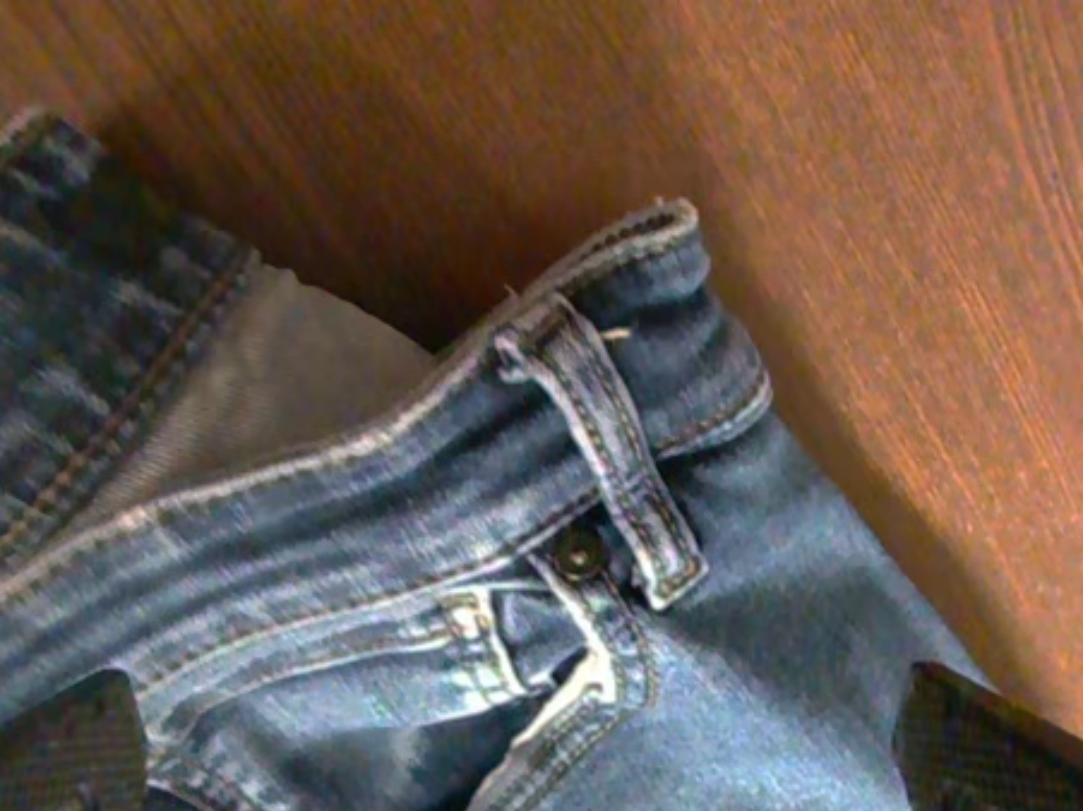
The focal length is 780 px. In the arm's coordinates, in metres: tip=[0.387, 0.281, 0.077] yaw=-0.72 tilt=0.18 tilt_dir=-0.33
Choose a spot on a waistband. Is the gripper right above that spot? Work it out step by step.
Waistband: pixel (474, 394)
Where the gripper would land: (481, 543)
Offset right in the picture ≈ 0.000 m
Offset up in the picture ≈ 0.026 m
Picture right, in the arm's axes = (cos(yaw), sin(yaw)) = (cos(-0.72), sin(-0.72)) = (0.752, -0.659)
Picture up, in the arm's axes = (-sin(yaw), cos(yaw)) = (0.659, 0.752)
Move = offset right × picture right + offset up × picture up = 0.000 × (0.752, -0.659) + 0.026 × (0.659, 0.752) = (0.017, 0.020) m
Target = tip + move = (0.387, 0.281) + (0.017, 0.020) = (0.404, 0.301) m
Length of the move = √(0.017² + 0.020²) = 0.026 m
Lined up (within 0.02 m)? 0.026 ≥ 0.02, so no
